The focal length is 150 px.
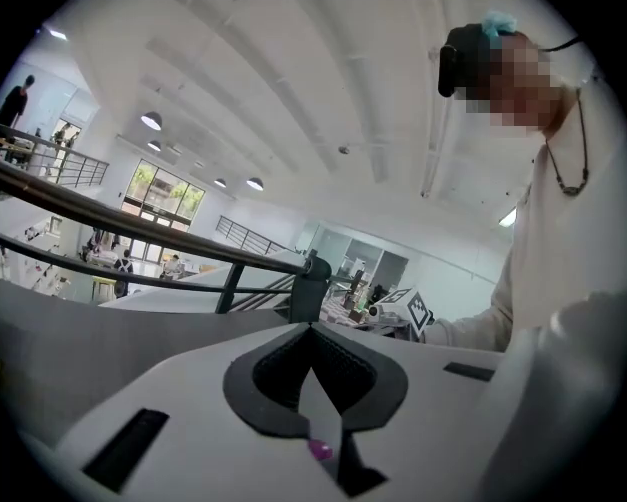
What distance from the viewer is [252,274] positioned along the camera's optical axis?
247.0 cm

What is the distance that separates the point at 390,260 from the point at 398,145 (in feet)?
10.884

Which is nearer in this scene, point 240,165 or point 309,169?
point 309,169

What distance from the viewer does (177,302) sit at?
1.483 meters

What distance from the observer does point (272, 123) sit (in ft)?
9.676

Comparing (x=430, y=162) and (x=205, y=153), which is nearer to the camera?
(x=430, y=162)

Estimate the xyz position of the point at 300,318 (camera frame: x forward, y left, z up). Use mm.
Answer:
(987, 89, -467)

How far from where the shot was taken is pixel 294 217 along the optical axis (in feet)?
15.370

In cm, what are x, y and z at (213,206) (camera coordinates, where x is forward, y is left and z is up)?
(599.0, 459.1, 203.0)

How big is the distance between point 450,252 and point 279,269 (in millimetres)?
3375

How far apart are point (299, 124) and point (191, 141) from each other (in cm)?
444.5

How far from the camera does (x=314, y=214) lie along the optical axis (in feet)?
13.837

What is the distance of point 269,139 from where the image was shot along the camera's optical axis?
3499 millimetres

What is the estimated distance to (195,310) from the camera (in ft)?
5.461

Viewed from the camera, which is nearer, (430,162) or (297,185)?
(430,162)

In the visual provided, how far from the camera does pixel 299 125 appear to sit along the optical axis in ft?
8.716

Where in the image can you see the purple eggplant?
(318, 449)

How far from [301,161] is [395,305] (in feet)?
15.866
